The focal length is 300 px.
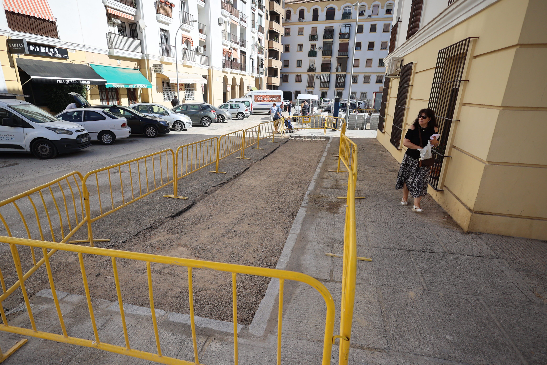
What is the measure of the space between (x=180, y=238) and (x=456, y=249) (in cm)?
397

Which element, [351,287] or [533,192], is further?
[533,192]

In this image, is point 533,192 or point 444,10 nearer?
point 533,192

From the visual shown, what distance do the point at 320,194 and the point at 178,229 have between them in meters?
3.28

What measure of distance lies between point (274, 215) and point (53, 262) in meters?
3.45

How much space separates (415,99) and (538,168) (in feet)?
16.5

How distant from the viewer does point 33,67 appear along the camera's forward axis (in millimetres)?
15209

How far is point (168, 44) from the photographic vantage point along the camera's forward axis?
26.3m

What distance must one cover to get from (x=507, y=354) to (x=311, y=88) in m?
59.4

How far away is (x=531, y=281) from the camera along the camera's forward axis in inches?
137

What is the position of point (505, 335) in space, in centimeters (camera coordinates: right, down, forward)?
(205, 136, 268)

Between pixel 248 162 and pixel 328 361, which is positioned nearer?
pixel 328 361

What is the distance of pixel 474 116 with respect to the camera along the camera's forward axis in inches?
192

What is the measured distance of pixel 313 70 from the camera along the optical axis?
5774 centimetres

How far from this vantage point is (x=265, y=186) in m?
7.51

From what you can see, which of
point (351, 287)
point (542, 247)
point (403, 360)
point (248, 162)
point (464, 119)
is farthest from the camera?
point (248, 162)

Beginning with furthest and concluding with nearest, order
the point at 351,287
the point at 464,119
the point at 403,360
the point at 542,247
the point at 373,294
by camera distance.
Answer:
the point at 464,119
the point at 542,247
the point at 373,294
the point at 403,360
the point at 351,287

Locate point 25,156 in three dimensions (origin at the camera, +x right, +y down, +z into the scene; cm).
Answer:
(-879, -91, 1019)

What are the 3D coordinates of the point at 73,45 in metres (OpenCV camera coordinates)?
(-12.18, -8.28, 17.91)

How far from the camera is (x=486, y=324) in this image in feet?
9.19

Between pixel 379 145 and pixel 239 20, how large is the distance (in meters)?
33.4

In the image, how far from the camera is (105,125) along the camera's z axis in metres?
12.5

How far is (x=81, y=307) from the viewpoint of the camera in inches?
113
